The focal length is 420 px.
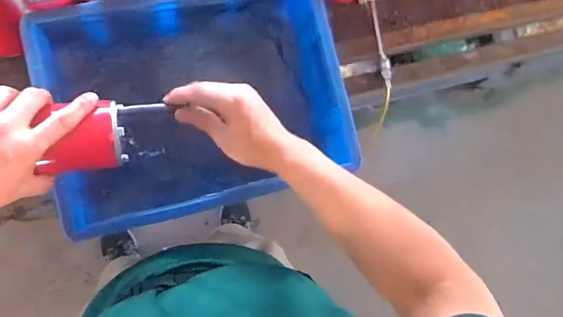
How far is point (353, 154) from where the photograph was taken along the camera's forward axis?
59.0cm

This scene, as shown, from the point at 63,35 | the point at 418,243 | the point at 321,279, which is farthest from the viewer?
the point at 321,279

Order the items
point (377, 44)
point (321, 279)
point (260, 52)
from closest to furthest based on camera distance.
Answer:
point (260, 52) < point (377, 44) < point (321, 279)

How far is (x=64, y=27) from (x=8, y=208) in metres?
0.939

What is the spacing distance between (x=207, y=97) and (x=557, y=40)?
44.67 inches

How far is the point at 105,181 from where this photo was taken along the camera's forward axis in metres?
0.546

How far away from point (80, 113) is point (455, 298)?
1.375ft

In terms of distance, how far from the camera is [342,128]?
598mm

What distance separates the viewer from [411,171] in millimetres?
1336

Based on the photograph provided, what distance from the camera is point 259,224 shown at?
1420mm

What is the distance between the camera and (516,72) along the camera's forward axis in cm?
148.5

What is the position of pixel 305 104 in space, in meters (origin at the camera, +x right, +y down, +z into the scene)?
(0.035, -0.083, 0.647)

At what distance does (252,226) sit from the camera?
140.6 cm

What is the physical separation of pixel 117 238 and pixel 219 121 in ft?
3.214

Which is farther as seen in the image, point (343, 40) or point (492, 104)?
point (492, 104)

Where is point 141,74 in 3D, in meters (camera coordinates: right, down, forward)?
(-0.208, -0.124, 0.606)

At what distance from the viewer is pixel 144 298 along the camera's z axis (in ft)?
1.423

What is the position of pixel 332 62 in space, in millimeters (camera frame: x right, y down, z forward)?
(70, -134, 591)

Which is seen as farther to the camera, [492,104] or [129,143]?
[492,104]

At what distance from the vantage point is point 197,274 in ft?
1.598

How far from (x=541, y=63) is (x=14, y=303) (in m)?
1.737

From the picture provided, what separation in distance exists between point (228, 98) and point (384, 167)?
3.201 feet

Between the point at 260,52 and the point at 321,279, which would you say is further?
the point at 321,279
